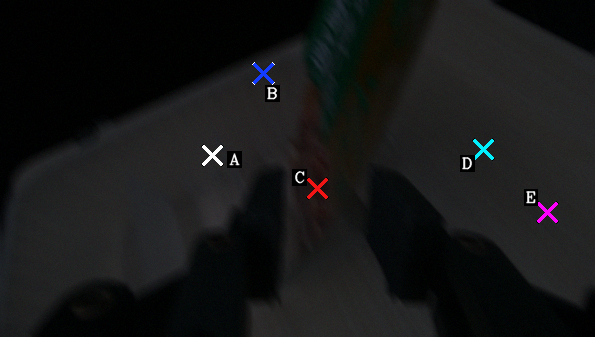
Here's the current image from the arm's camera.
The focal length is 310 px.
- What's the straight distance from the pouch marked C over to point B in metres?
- 0.117 metres.
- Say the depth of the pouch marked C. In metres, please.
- 0.173 metres.
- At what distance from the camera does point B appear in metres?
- 0.242 metres.
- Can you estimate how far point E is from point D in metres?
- 0.068 metres.
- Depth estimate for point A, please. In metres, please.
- 0.275 metres.
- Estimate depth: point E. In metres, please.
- 0.228 metres.
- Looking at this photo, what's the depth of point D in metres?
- 0.266 metres.
